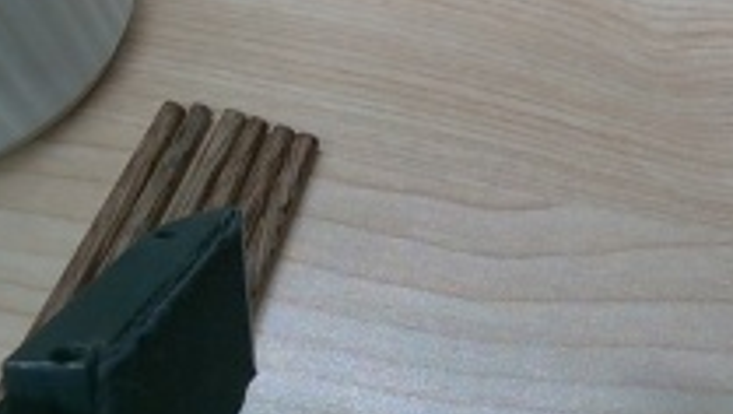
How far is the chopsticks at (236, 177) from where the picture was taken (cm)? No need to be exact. 15 centimeters.
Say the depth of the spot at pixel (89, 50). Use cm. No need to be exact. 16 centimeters.
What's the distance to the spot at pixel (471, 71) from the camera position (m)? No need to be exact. 0.16 meters.
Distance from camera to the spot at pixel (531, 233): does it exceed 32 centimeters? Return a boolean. False
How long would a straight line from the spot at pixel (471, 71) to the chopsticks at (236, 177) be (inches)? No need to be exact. 2 inches.
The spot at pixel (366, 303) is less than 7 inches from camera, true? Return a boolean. True
